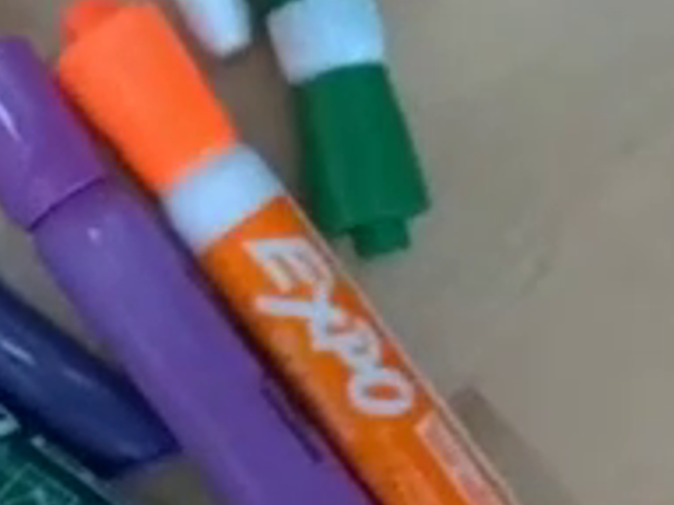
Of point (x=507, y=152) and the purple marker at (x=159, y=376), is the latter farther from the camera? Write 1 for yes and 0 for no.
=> 0
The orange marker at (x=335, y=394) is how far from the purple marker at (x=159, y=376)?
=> 2.5 centimetres
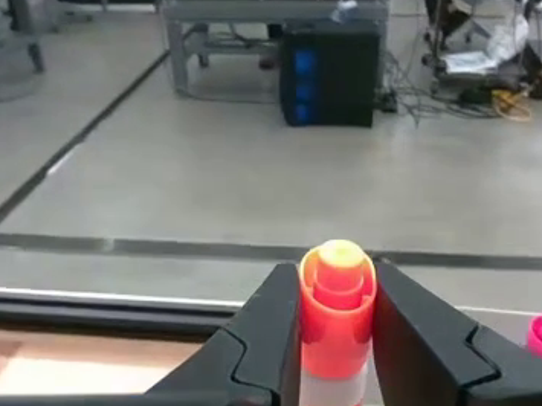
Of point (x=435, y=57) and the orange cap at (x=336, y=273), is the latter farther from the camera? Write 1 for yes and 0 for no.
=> 0
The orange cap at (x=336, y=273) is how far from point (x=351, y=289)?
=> 0.4 centimetres
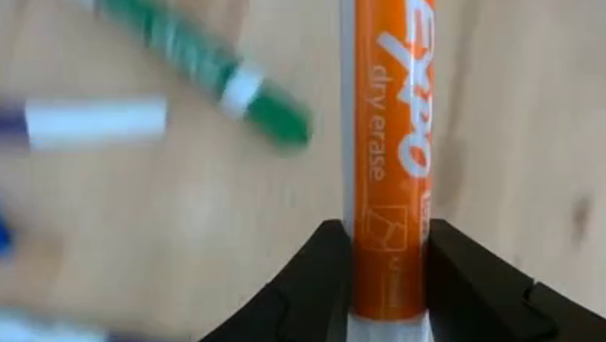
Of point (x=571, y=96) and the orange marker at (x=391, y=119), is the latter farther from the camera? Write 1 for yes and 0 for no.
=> 0
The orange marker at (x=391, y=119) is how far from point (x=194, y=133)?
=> 14.0 centimetres
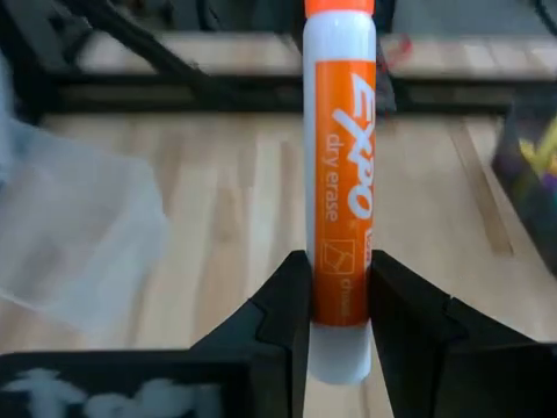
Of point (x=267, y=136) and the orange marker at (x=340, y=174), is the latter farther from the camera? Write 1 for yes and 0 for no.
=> 0
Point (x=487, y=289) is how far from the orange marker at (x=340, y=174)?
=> 31.6 centimetres
